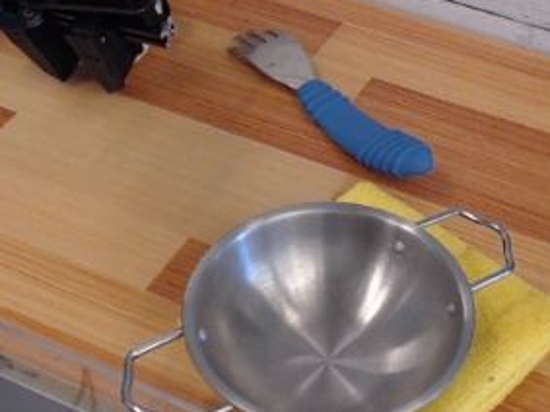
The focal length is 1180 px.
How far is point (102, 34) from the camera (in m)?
0.479
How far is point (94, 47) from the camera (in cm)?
48.7
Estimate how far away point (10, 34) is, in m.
0.502
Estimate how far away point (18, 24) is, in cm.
49.4
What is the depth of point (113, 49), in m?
0.491
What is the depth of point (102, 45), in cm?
48.4
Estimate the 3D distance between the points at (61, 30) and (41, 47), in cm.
1.6
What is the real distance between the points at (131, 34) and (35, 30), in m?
0.050
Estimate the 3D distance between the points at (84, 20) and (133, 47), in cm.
4.5
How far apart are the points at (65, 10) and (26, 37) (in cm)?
2.5
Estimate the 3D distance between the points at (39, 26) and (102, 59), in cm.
3.7
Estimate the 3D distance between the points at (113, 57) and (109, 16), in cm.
1.9
